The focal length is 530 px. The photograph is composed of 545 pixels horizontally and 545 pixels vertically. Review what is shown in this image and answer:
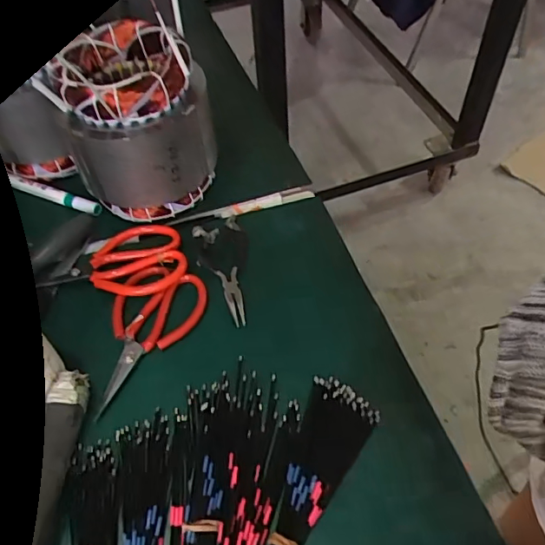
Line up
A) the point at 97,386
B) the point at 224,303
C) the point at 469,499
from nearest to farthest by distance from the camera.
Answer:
1. the point at 469,499
2. the point at 97,386
3. the point at 224,303

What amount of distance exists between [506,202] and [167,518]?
5.158 feet

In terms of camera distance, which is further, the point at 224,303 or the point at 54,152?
the point at 54,152

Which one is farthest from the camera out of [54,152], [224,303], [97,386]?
[54,152]

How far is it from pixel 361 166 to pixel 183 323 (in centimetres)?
132.3

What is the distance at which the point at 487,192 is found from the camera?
1710 mm

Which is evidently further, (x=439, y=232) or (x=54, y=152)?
(x=439, y=232)

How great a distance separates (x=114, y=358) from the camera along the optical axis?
486 millimetres

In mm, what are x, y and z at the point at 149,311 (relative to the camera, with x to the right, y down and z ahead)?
(-117, 38, 508)

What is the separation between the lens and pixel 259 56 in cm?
99.8

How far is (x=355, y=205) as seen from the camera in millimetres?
1570

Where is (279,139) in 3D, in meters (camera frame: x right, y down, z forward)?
(0.008, -0.161, 0.645)

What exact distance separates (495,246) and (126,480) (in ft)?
4.54

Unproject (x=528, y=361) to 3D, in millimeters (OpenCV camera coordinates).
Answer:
(120, 42, 249)

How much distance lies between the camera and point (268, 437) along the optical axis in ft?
1.47

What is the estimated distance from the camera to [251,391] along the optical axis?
46.4 cm

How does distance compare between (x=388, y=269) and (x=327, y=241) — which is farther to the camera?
(x=388, y=269)

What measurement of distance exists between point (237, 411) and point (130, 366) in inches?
4.23

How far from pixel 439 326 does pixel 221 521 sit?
43.42 inches

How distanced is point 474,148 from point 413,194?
24.5 cm

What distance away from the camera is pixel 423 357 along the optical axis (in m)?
1.29

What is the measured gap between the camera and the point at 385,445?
0.43 metres

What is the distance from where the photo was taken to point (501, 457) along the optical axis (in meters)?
1.08
